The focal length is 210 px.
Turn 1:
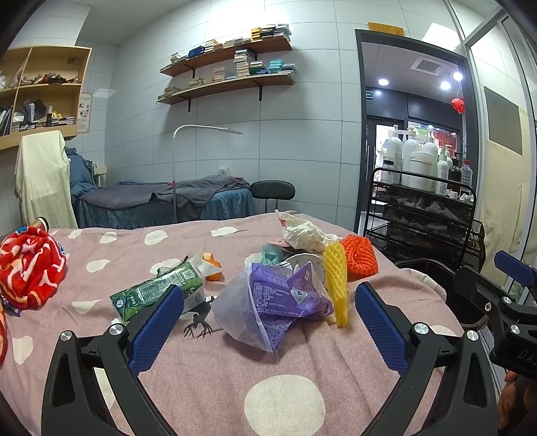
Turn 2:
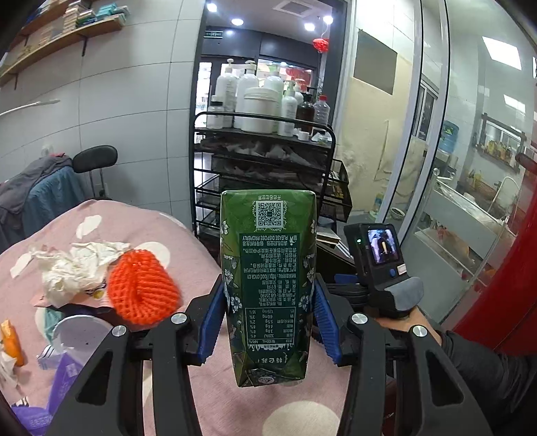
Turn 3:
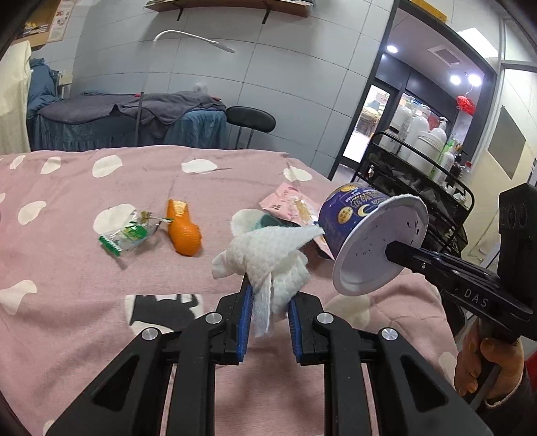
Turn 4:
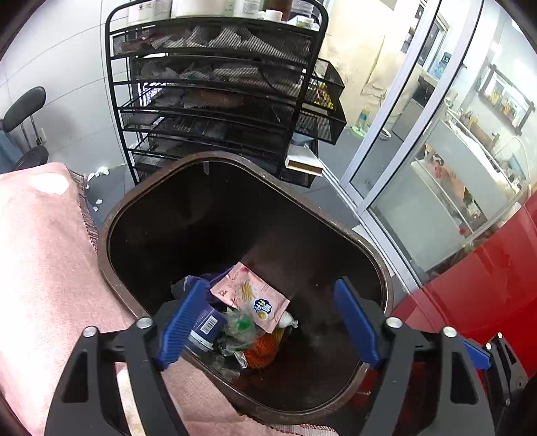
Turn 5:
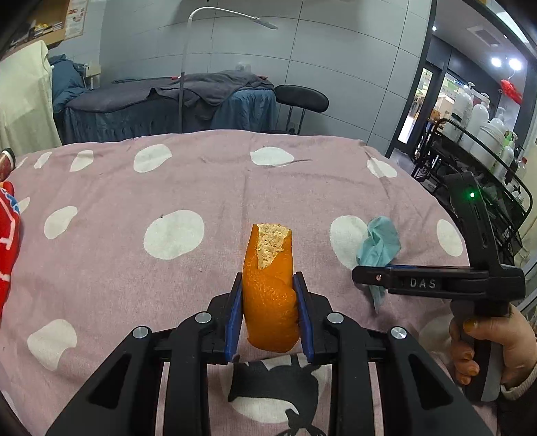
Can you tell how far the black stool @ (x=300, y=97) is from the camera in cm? About 104.5 centimetres.
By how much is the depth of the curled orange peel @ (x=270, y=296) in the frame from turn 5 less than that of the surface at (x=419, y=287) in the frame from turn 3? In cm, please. 13.4 centimetres.
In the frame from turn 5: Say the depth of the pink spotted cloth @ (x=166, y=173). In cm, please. About 28.0 centimetres.
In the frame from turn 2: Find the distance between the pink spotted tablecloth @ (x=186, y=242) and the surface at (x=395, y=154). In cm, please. About 216.8 centimetres.
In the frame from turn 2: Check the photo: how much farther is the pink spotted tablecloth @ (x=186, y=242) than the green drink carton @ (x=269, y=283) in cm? About 23.1 centimetres.
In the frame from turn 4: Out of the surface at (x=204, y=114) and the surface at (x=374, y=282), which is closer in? The surface at (x=374, y=282).
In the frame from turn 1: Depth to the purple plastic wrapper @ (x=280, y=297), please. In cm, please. About 19.7 centimetres.
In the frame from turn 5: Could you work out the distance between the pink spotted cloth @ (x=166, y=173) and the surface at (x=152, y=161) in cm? About 5.6 centimetres.
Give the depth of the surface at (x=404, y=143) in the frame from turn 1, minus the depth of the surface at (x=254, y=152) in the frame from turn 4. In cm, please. 28.9 centimetres.
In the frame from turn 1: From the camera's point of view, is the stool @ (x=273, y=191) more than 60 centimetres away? Yes.
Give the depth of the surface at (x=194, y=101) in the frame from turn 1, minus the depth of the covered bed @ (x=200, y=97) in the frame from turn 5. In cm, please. 93.7 centimetres.
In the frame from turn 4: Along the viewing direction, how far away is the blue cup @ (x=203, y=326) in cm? About 29.9 centimetres.
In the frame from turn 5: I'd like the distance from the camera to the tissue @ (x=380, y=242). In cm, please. About 22.2 centimetres.
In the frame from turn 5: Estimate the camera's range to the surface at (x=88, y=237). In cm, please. About 18.5 centimetres.
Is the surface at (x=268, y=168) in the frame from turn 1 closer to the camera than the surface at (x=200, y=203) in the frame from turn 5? No.
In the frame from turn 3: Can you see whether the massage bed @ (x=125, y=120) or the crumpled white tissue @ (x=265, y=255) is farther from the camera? The massage bed.
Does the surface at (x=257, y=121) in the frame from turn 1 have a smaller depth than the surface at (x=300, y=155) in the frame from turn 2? No.
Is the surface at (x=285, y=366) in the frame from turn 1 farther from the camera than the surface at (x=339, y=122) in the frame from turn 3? No.
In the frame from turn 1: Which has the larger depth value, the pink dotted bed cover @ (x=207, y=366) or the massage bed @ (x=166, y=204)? The massage bed.
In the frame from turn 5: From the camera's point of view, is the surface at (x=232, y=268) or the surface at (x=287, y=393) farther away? The surface at (x=232, y=268).
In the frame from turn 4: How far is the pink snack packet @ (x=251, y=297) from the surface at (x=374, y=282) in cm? About 23.4 centimetres.
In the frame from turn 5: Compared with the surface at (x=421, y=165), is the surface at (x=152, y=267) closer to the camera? Yes.
